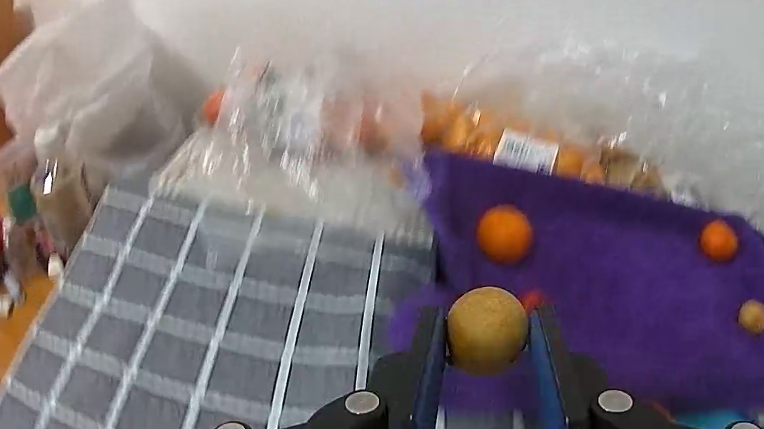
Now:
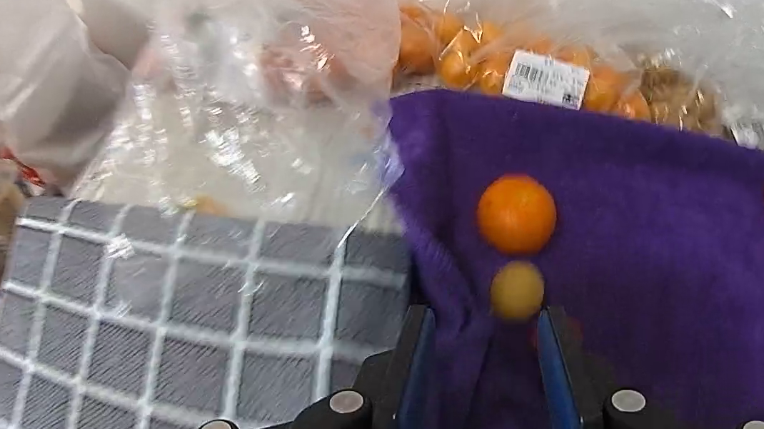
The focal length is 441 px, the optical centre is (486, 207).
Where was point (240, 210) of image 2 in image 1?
[304, 212]
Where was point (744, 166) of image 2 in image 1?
[681, 218]
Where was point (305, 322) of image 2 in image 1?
[353, 288]
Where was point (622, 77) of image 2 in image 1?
[584, 153]
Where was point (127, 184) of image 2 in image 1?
[206, 186]
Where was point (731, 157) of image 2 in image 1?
[671, 211]
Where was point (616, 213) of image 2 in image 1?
[577, 245]
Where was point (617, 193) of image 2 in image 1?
[578, 232]
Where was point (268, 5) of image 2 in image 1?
[328, 73]
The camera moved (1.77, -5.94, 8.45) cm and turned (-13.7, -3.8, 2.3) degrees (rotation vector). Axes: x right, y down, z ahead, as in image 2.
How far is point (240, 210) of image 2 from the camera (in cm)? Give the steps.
In image 1: (304, 212)
Lens distortion: too large to triangulate
Depth by eye ≈ 19.9 cm
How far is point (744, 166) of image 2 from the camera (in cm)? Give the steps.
In image 1: (681, 218)
Lens distortion: too large to triangulate
Depth by eye ≈ 29.2 cm
